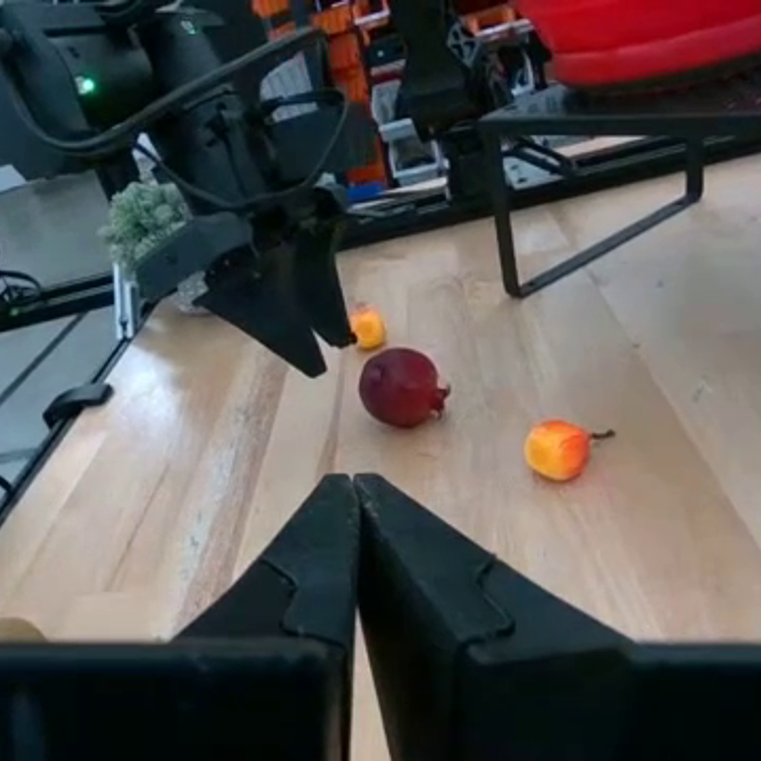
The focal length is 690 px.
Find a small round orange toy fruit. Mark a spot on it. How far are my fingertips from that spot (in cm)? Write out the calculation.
Where the fingertips would meet: pixel (347, 502), depth ≈ 10.9 cm
Small round orange toy fruit: pixel (559, 440), depth ≈ 33.3 cm
Ahead = object depth - fingertip depth = 33.3 - 10.9 = 22.4 cm
Right of the fingertips ≈ 12.5 cm
Down from the fingertips ≈ 0.8 cm
Total distance = √(ahead² + right² + down²) = √(22.4² + 12.5² + 0.8²) = 25.7 cm
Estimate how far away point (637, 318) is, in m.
0.447
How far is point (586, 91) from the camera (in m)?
0.419
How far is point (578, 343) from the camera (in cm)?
44.4
